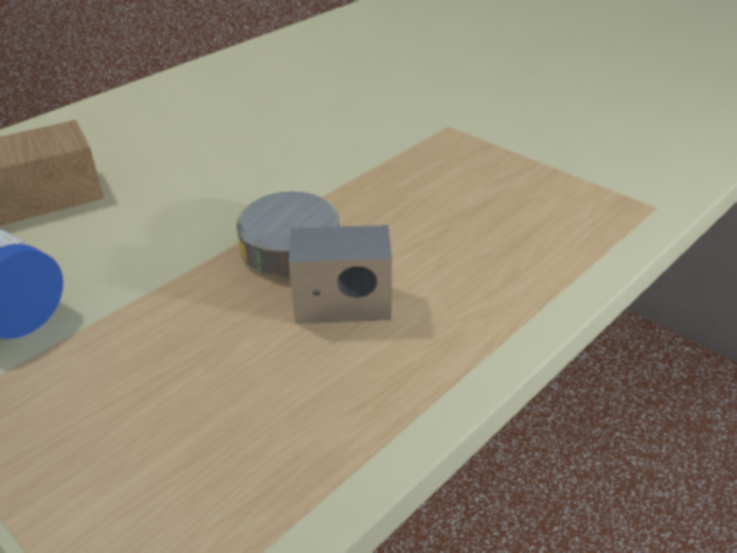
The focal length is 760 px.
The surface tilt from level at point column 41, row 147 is 0 deg.
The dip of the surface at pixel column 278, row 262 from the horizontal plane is 90 deg.
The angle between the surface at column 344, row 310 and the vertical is 0 deg.
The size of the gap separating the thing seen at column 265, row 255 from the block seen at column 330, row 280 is 1 centimeter.
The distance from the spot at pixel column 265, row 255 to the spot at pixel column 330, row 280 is 8 centimeters.
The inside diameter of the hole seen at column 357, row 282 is 3 centimeters.
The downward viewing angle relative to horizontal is 38 deg.
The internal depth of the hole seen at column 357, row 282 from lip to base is 3 centimeters.
